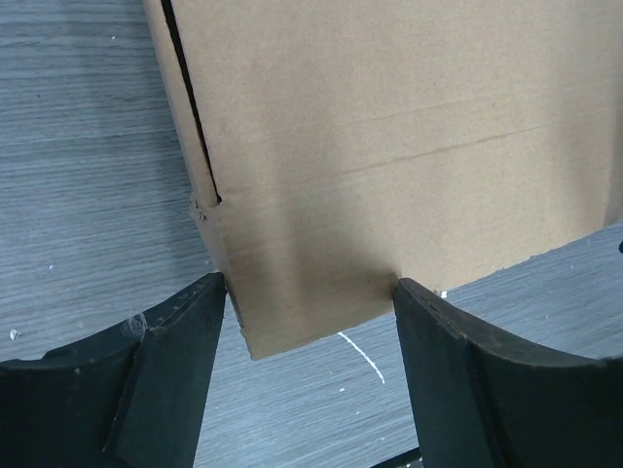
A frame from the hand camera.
How far does the camera sit from point x=363, y=223? Round it.

15 centimetres

Tell me how far it is between point x=171, y=431 and point x=363, y=223. Round it.

9 centimetres

Which is farther away in this picture, point x=380, y=21 or point x=12, y=284?

point x=12, y=284

depth of point x=315, y=50
Round it.

13 centimetres

Guess how far point x=491, y=364 is from the lens. Round it.

7 centimetres

